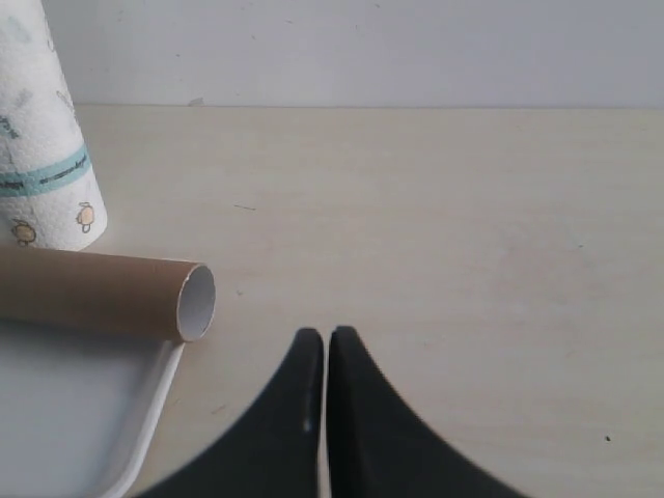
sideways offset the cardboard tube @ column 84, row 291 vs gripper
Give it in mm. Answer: left 145 mm
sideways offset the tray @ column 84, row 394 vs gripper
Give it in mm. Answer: left 147 mm
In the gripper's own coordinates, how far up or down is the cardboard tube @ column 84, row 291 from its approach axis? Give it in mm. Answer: down 71 mm
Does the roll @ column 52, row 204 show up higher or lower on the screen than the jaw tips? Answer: higher
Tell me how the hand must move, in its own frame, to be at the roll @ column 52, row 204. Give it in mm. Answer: left 210 mm / down 50 mm / forward 279 mm
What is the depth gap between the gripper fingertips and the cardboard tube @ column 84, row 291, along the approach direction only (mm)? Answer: 176 mm
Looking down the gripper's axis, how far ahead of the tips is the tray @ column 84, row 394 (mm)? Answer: 158 mm
